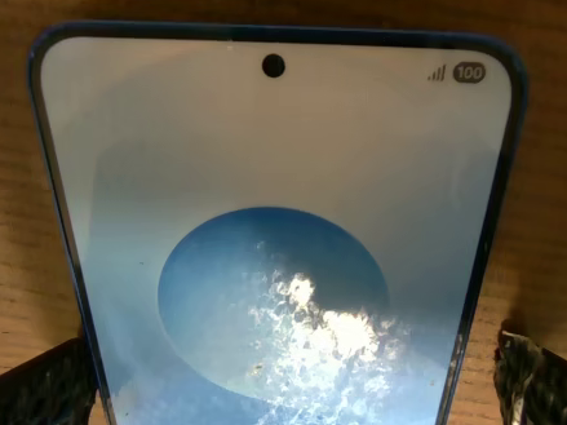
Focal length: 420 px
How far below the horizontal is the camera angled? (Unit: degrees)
Roughly 66°.
